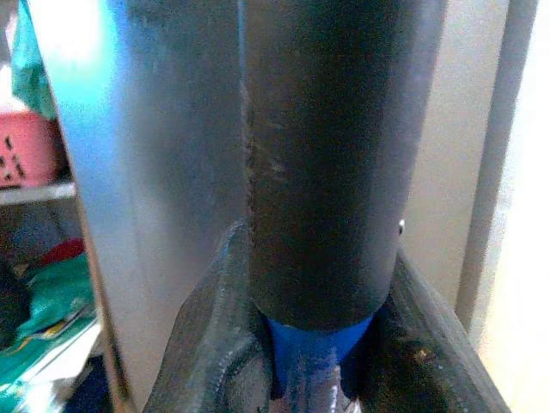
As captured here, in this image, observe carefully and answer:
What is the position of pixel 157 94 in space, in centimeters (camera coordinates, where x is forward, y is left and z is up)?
(36.0, 11.9, 11.3)

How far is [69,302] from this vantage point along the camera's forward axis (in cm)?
75.6

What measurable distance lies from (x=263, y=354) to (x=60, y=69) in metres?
0.37

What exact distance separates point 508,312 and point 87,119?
0.74 m

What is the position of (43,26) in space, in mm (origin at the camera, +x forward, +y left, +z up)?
(314, 206, 159)

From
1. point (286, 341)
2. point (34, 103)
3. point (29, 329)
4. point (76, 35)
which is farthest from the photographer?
point (29, 329)

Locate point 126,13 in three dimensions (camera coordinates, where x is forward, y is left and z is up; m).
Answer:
(0.326, 0.137, 0.177)

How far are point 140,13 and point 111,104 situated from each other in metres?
0.09

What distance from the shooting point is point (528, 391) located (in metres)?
0.62

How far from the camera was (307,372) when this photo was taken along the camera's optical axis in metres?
0.06

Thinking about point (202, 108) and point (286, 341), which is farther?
point (202, 108)

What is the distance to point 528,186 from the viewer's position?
0.59m

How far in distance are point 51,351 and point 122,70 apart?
611mm

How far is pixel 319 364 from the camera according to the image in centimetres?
6.2

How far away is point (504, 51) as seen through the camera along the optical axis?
1.564 feet

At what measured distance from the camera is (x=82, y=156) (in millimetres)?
364

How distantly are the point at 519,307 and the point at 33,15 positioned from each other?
80.2 cm

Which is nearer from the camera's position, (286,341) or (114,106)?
(286,341)

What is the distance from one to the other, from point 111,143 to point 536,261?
2.187ft

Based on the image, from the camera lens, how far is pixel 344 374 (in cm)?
6.5

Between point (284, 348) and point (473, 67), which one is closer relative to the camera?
point (284, 348)

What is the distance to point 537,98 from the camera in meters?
0.54

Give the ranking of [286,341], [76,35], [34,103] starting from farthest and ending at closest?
[34,103], [76,35], [286,341]
